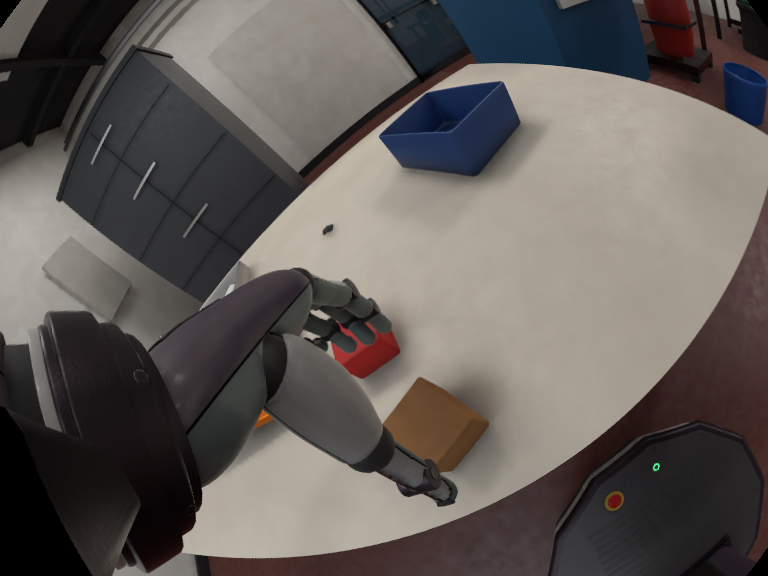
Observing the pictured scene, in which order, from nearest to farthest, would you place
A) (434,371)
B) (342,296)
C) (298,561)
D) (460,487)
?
(342,296) < (460,487) < (434,371) < (298,561)

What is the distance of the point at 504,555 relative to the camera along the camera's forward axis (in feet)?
1.75

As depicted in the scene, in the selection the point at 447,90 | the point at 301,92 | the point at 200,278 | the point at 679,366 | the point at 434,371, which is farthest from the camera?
the point at 301,92

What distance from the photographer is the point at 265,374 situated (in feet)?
0.24

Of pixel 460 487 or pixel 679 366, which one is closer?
pixel 460 487

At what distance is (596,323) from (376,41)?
4.39 metres

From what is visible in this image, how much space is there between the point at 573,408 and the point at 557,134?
0.38 m

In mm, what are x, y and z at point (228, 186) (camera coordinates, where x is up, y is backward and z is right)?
(752, -1755, -1152)

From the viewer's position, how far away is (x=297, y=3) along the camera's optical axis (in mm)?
2175

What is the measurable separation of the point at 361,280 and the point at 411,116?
348 millimetres

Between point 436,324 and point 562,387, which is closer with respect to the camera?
point 562,387

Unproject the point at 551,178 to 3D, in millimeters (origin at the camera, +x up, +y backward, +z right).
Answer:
(139, -291, 212)

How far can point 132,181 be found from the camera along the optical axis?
55.08 inches

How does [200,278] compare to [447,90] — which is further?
[200,278]

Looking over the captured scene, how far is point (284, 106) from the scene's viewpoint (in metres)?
3.12

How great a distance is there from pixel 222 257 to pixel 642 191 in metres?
2.51

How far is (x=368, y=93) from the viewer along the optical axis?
3.34m

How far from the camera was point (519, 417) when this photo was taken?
0.633ft

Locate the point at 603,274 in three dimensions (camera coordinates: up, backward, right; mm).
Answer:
(12, -202, 203)

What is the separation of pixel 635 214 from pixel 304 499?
1.614 feet

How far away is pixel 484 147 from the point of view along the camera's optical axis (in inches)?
14.10

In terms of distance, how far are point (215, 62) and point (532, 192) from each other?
4.29 m

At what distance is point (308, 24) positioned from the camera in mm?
2439
